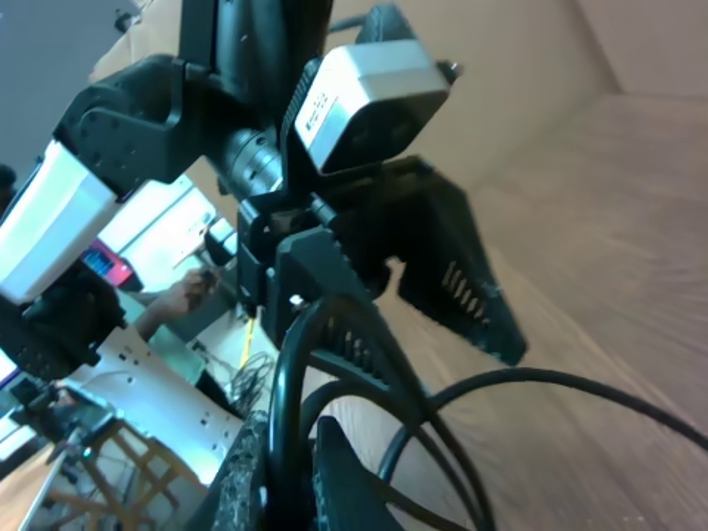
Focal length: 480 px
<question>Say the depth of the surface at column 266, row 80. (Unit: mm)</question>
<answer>That's 228 millimeters.</answer>
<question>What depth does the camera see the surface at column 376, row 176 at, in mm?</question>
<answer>Roughly 220 millimeters from the viewpoint.</answer>
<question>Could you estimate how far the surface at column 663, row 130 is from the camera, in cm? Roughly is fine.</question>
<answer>Estimated at 77 centimeters.</answer>
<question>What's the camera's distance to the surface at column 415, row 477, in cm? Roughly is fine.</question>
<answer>Close to 56 centimeters.</answer>
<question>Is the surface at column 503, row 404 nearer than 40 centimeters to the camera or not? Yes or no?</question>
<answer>No.</answer>
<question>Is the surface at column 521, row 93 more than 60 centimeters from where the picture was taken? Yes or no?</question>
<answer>Yes.</answer>
